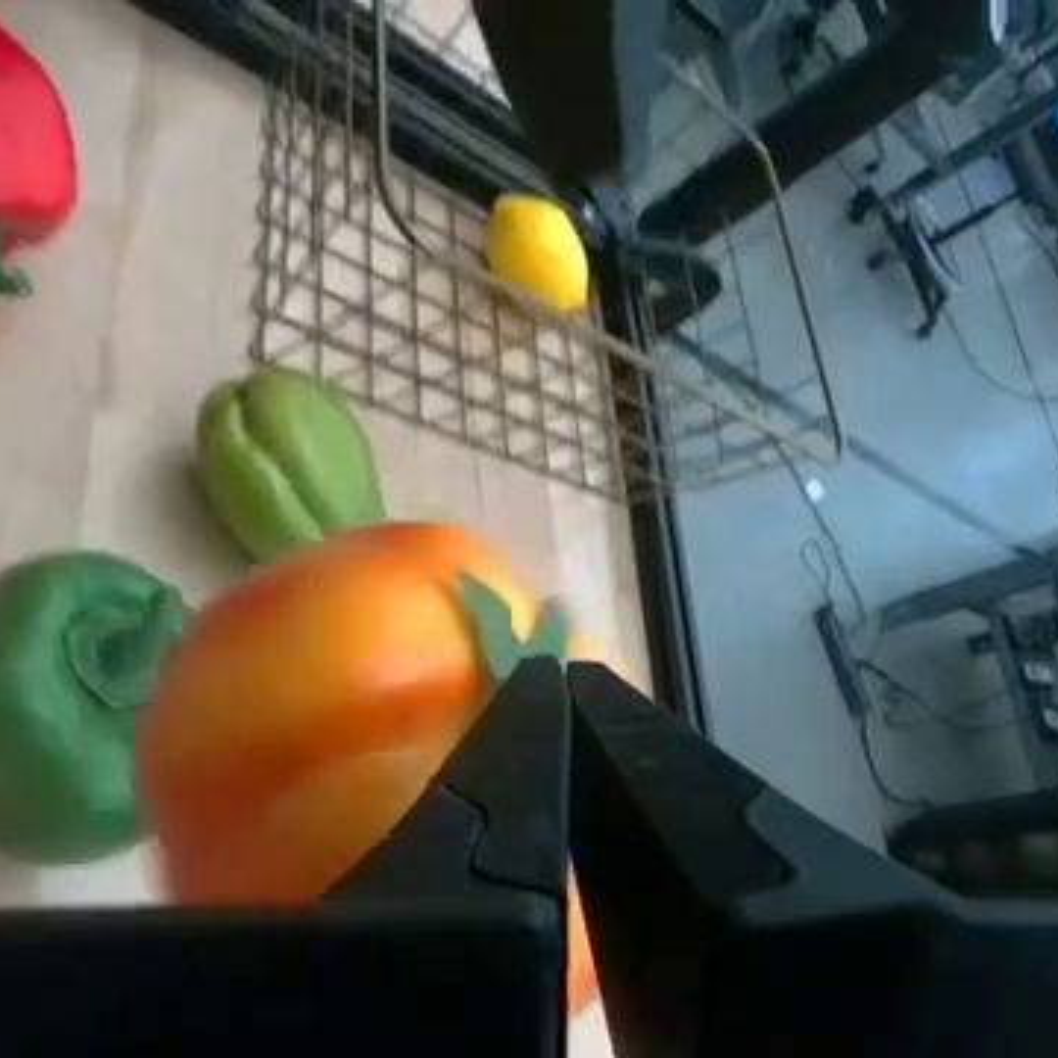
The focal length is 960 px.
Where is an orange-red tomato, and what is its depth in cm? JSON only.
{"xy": [324, 686], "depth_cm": 10.9}
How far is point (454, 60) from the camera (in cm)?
56.6
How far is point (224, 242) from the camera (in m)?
0.410
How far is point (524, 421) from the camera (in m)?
0.489
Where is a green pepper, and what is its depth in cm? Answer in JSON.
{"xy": [69, 627], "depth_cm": 23.1}
